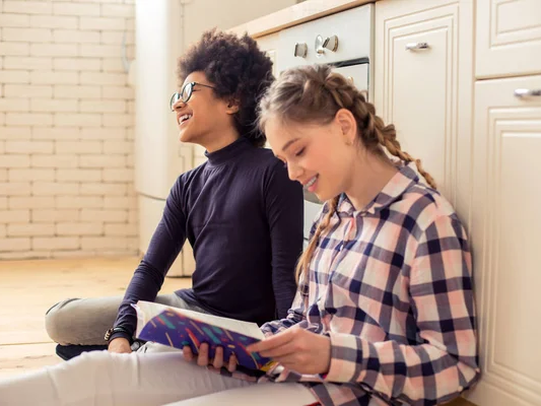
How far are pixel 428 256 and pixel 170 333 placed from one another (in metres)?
0.47

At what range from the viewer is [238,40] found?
209cm

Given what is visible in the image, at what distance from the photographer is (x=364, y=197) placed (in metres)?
1.46

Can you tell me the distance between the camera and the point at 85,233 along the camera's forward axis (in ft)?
14.5

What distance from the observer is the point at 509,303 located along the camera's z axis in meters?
1.54

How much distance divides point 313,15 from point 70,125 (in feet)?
7.46

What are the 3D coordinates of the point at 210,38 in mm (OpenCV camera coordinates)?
(-159, -437, 2083)

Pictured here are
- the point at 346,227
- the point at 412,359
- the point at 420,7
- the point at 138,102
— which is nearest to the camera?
the point at 412,359

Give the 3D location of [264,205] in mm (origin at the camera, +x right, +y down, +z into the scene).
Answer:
(-15, 6, 1928)

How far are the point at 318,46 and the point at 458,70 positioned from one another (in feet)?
2.64

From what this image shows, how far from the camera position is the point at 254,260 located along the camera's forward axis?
194cm

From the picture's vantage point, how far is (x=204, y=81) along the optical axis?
2.05m

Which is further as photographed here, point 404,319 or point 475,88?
point 475,88

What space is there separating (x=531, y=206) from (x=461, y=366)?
13.7 inches

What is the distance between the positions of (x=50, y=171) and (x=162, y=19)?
1156 mm

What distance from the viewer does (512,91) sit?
5.03 ft

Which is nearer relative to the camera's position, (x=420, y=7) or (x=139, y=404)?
(x=139, y=404)

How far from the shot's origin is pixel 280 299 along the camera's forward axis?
1842 mm

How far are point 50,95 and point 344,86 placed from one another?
125 inches

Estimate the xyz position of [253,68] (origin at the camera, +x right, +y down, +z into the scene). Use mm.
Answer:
(-46, -356, 2082)

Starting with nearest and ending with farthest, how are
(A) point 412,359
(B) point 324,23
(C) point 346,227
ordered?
(A) point 412,359 → (C) point 346,227 → (B) point 324,23

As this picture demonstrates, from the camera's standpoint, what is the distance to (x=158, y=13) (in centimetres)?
380

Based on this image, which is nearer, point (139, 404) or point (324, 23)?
point (139, 404)
